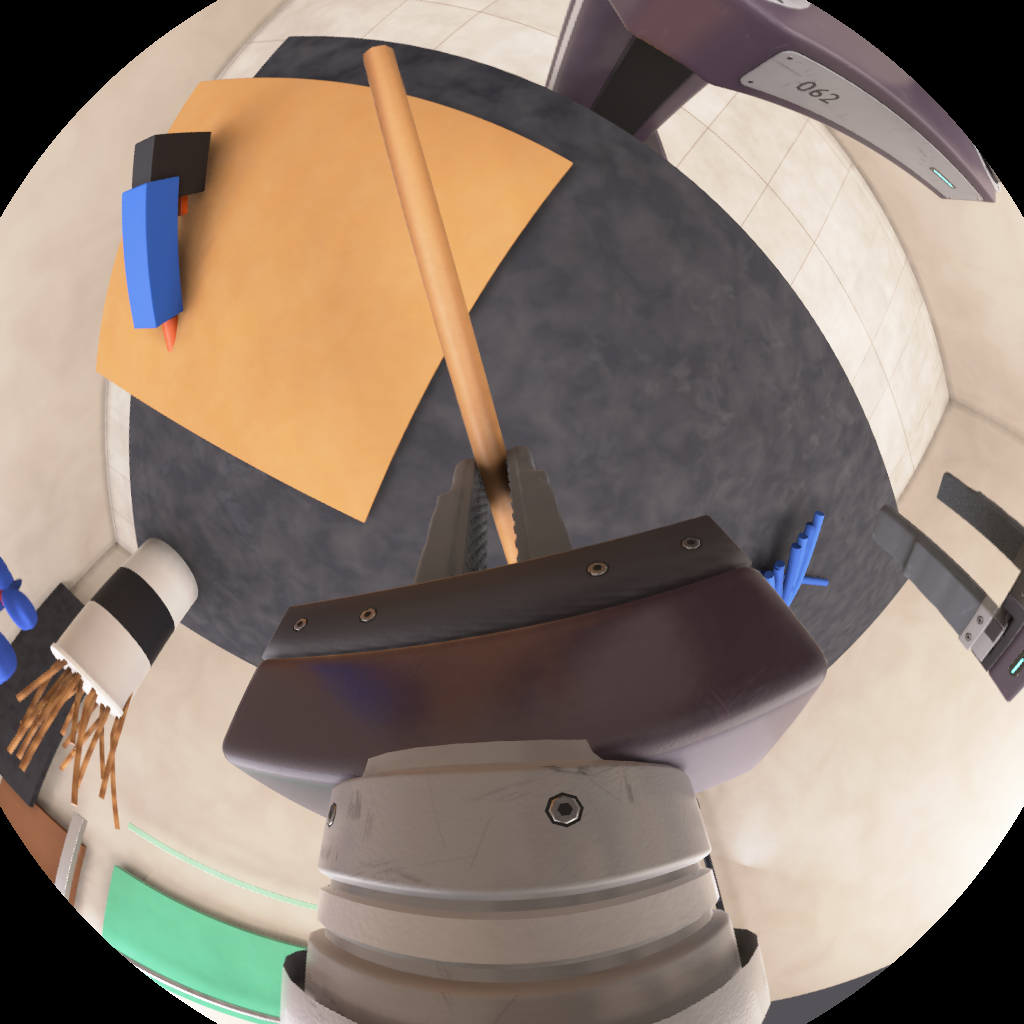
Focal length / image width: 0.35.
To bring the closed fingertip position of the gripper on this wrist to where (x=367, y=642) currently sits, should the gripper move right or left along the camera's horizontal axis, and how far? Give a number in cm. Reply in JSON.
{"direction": "left", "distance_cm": 2.2}

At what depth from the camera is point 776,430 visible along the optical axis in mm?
382

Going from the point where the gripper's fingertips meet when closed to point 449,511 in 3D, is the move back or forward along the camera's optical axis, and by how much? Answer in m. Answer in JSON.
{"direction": "back", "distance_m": 0.054}

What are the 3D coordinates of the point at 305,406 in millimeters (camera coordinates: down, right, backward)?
(-114, -222, -328)

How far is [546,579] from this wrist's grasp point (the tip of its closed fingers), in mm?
120

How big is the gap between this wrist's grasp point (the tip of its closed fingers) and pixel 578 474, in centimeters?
23.4

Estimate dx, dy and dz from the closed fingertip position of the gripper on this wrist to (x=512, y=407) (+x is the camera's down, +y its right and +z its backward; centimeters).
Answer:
(-8.9, 0.8, -17.5)

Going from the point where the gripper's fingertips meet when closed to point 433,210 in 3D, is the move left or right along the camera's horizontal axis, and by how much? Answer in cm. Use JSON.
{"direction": "left", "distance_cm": 2.5}

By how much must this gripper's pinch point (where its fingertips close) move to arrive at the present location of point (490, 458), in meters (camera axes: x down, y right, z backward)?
(-0.005, -0.002, 0.019)

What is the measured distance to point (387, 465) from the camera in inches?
14.56

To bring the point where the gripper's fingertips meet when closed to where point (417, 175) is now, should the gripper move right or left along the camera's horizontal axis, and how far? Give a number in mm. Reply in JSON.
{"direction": "left", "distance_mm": 32}

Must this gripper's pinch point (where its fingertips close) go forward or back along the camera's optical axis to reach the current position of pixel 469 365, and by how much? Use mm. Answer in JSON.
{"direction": "back", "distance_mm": 40}

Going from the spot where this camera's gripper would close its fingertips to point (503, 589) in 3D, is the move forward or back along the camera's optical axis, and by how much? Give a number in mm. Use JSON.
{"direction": "back", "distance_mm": 114}

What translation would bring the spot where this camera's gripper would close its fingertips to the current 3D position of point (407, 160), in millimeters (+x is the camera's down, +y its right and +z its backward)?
(-130, -37, 91)

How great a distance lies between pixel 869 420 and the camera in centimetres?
110.7

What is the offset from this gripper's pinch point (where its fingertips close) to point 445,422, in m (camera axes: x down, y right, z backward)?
(-0.074, -0.062, -0.178)

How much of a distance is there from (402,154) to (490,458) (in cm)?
15.2

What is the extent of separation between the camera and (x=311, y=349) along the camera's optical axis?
0.979 feet
